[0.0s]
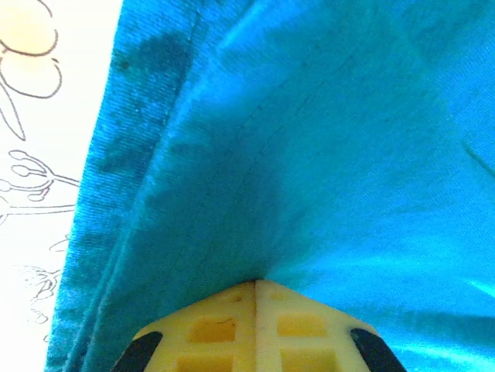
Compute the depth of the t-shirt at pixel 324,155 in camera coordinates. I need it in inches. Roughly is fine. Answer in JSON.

{"value_in": 3}

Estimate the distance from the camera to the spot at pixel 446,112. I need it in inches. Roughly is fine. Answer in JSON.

{"value_in": 3}

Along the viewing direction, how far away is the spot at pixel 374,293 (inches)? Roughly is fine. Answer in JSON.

{"value_in": 4}

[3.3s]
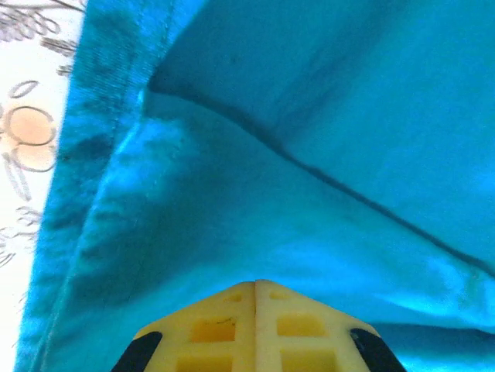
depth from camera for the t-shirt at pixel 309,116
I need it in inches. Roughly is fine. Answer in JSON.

{"value_in": 4}

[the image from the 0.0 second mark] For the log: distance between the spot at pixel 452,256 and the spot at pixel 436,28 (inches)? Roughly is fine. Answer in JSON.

{"value_in": 3}

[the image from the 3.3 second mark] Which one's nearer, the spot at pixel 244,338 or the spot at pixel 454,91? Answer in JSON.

{"value": "spot at pixel 244,338"}

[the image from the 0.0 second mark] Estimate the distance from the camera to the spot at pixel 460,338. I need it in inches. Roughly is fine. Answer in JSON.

{"value_in": 5}

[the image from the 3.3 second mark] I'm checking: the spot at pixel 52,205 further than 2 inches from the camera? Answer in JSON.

{"value": true}

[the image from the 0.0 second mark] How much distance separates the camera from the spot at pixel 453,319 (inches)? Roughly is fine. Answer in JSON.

{"value_in": 5}

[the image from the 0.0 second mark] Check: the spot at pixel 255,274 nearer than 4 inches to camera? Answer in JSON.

{"value": true}

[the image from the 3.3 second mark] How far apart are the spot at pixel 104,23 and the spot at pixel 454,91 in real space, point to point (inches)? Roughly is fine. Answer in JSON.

{"value_in": 5}

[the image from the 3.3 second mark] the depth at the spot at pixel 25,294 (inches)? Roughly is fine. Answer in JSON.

{"value_in": 4}

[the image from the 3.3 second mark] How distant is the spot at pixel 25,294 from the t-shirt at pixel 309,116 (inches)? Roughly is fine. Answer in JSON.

{"value_in": 4}

